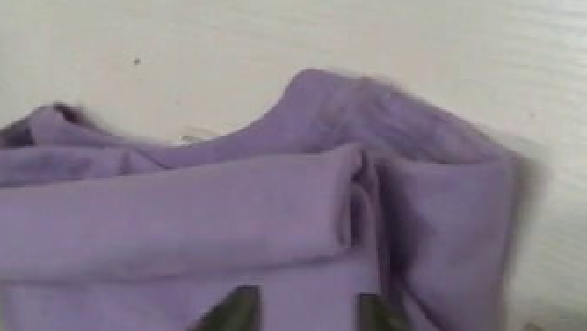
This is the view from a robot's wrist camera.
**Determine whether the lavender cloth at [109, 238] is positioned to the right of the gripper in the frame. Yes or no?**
no

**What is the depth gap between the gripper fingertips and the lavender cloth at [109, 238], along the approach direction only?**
approximately 77 mm

